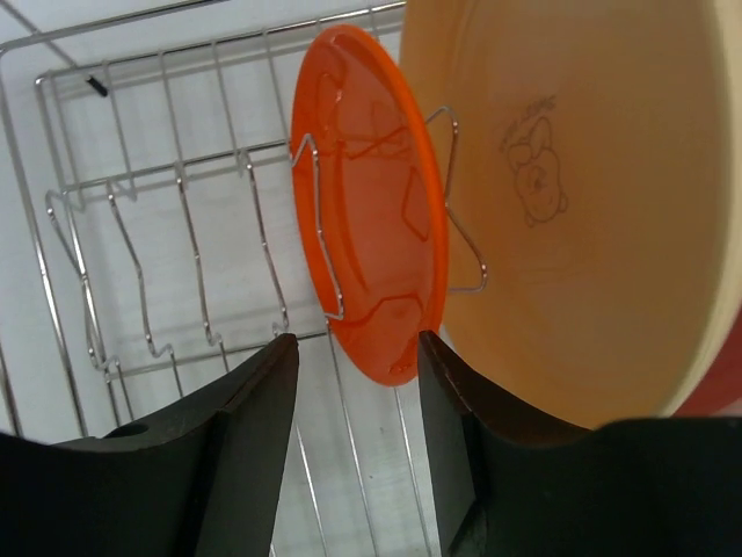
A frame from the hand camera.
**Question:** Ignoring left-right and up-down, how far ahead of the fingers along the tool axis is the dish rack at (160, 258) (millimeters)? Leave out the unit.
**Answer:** 110

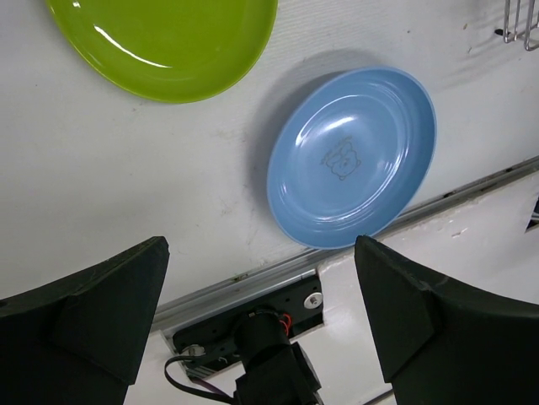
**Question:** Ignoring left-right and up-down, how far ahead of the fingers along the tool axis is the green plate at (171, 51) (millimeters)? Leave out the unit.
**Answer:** 158

